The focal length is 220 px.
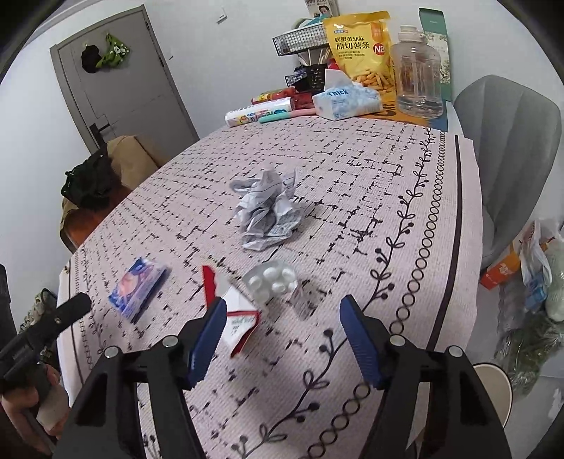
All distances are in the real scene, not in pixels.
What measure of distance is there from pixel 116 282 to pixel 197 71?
159.7 centimetres

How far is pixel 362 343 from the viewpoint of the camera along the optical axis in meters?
0.08

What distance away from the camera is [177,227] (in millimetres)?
274

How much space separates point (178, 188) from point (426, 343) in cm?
42.1

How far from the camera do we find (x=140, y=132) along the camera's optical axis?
1.30 meters

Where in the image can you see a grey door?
[119, 73]

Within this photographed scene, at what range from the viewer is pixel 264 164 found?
1.066 ft

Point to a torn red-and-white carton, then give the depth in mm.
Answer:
[239, 314], 158 mm

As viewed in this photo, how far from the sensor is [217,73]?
1.05 metres

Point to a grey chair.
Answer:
[507, 148]

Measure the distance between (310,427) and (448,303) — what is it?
0.415 feet

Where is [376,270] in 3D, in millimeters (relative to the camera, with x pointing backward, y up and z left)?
(-157, -22, -73)

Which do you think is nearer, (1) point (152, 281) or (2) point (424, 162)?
(1) point (152, 281)

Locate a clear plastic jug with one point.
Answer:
(420, 73)

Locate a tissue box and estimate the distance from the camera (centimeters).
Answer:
[345, 98], 36.8 centimeters

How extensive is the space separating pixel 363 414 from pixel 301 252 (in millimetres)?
138

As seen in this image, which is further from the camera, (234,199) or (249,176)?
(249,176)

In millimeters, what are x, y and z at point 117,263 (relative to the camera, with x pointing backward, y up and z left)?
(-263, -33, 254)

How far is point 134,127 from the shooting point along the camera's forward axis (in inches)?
48.73

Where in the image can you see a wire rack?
(300, 39)

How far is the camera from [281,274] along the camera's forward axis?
0.480 feet

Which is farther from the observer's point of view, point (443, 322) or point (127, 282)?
point (127, 282)

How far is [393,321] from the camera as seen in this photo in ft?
0.41
